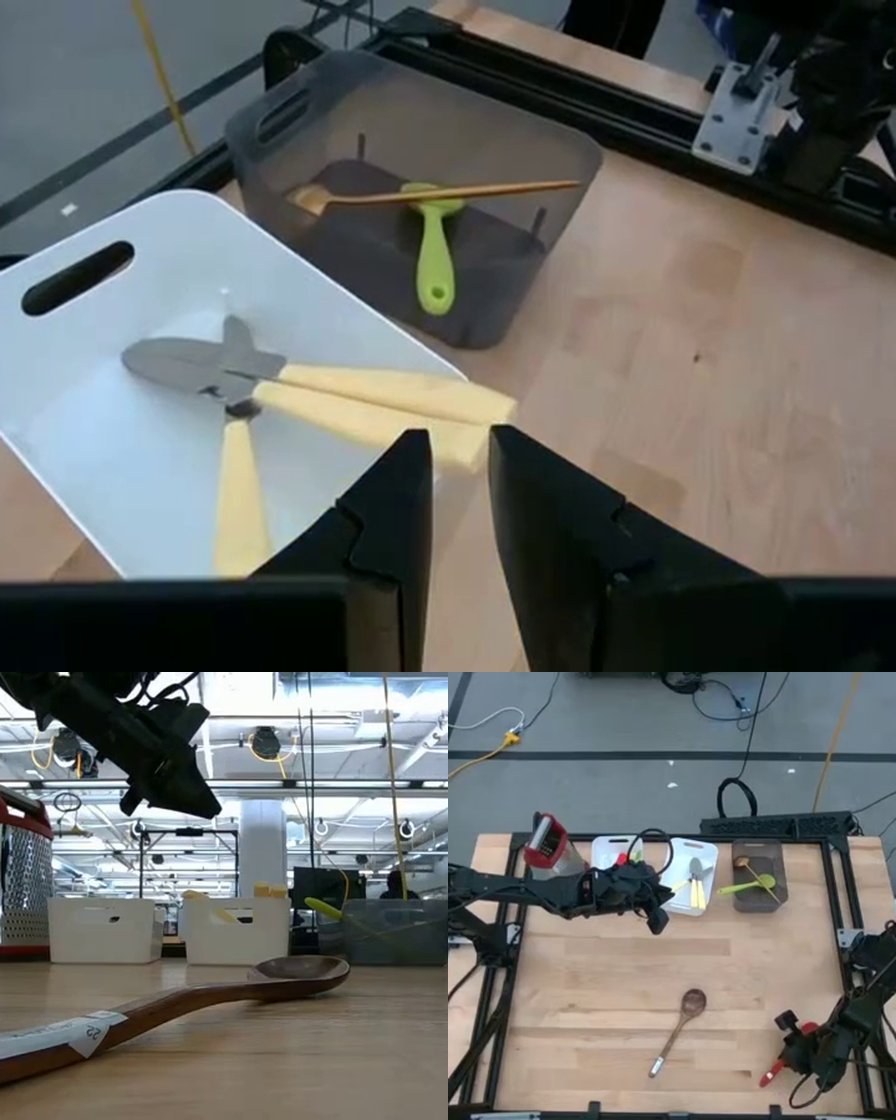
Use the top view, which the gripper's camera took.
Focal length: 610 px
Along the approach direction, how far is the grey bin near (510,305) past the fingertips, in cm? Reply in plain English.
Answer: The approach-axis offset between the TCP and the grey bin near (510,305) is 23.3 centimetres.
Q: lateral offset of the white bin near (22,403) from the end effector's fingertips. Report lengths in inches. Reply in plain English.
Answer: The horizontal offset in the image from the tool tip to the white bin near (22,403) is 7.5 inches left.
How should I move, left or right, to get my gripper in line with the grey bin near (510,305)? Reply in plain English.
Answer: To grasp the grey bin near (510,305), the jaws have to slide right.
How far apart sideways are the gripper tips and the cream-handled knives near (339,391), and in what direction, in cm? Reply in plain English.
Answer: Measured sideways from the fingers, the position of the cream-handled knives near (339,391) is 3.6 centimetres left.
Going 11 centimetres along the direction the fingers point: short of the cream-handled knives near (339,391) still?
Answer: Yes
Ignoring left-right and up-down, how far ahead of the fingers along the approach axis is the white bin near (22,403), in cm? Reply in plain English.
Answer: The remaining forward travel before the fingers are even with the white bin near (22,403) is 16.1 centimetres.
